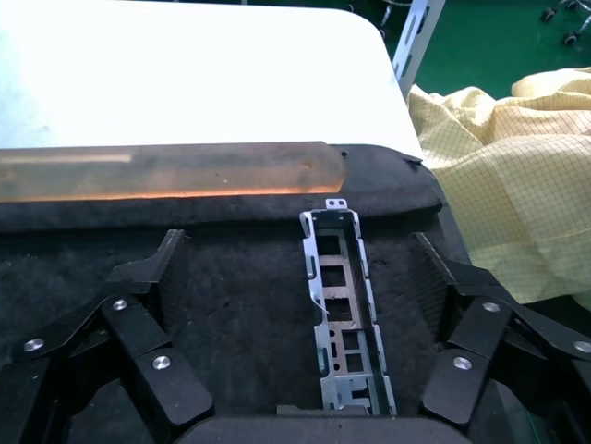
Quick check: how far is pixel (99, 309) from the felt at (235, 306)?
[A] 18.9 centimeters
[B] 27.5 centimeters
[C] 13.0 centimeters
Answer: C
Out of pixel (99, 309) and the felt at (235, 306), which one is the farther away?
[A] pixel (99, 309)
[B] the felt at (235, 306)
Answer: B
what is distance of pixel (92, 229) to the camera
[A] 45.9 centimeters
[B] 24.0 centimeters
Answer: B
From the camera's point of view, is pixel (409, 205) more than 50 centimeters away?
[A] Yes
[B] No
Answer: B
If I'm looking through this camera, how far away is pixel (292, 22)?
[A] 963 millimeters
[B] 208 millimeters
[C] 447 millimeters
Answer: C
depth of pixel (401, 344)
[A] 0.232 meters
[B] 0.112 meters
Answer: A
